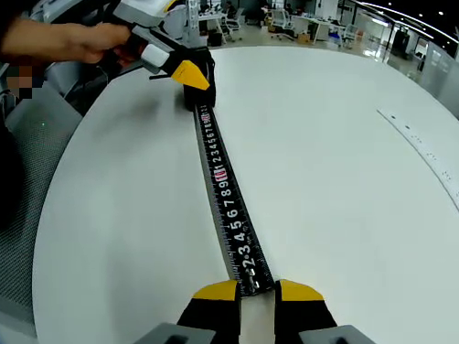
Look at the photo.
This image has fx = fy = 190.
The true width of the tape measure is 3 cm.
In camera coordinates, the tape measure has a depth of 12 cm.
